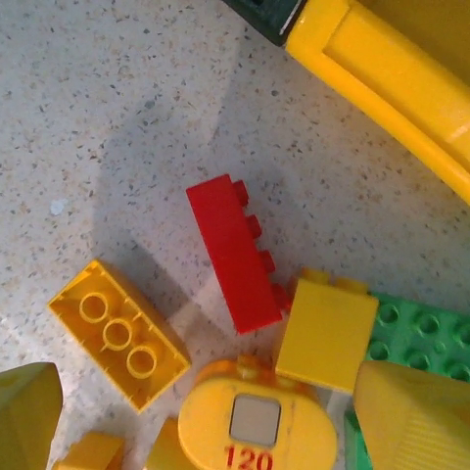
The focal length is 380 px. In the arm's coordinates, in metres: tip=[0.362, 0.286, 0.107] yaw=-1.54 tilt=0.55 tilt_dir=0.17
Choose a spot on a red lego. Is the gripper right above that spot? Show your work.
Red lego: pixel (255, 301)
Where the gripper would land: (223, 326)
Gap right in the image ≈ 0.014 m
Gap up in the image ≈ 0.015 m
Image right, in the arm's axes = (cos(yaw), sin(yaw)) = (cos(-1.54), sin(-1.54)) = (0.031, -1.000)
Image up, in the arm's axes = (-sin(yaw), cos(yaw)) = (1.000, 0.031)
Move = gap right × image right + gap up × image up = 0.014 × (0.031, -1.000) + 0.015 × (1.000, 0.031) = (0.015, -0.014) m
New position = tip + move = (0.362, 0.286) + (0.015, -0.014) = (0.377, 0.272) m
Length of the move = √(0.015² + (-0.014)²) = 0.021 m
Lined up (within 0.02 m)? 0.021 ≥ 0.02, so no
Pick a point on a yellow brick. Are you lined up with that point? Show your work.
Yellow brick: pixel (322, 348)
Where the gripper would land: (223, 326)
Gap right in the image ≈ 0.040 m
Gap up in the image ≈ -0.003 m
Image right, in the arm's axes = (cos(yaw), sin(yaw)) = (cos(-1.54), sin(-1.54)) = (0.031, -1.000)
Image up, in the arm's axes = (-sin(yaw), cos(yaw)) = (1.000, 0.031)
Move = gap right × image right + gap up × image up = 0.040 × (0.031, -1.000) + (-0.003) × (1.000, 0.031) = (-0.002, -0.040) m
New position = tip + move = (0.362, 0.286) + (-0.002, -0.040) = (0.360, 0.246) m
Length of the move = √((-0.002)² + (-0.040)²) = 0.040 m
Lined up (within 0.02 m)? 0.040 ≥ 0.02, so no
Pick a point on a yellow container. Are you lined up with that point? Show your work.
Yellow container: pixel (425, 66)
Where the gripper would land: (223, 326)
Gap right in the image ≈ 0.076 m
Gap up in the image ≈ 0.099 m
Image right, in the arm's axes = (cos(yaw), sin(yaw)) = (cos(-1.54), sin(-1.54)) = (0.031, -1.000)
Image up, in the arm's axes = (-sin(yaw), cos(yaw)) = (1.000, 0.031)
Move = gap right × image right + gap up × image up = 0.076 × (0.031, -1.000) + 0.099 × (1.000, 0.031) = (0.101, -0.073) m
New position = tip + move = (0.362, 0.286) + (0.101, -0.073) = (0.463, 0.213) m
Length of the move = √(0.101² + (-0.073)²) = 0.125 m
Lined up (within 0.02 m)? 0.125 ≥ 0.02, so no
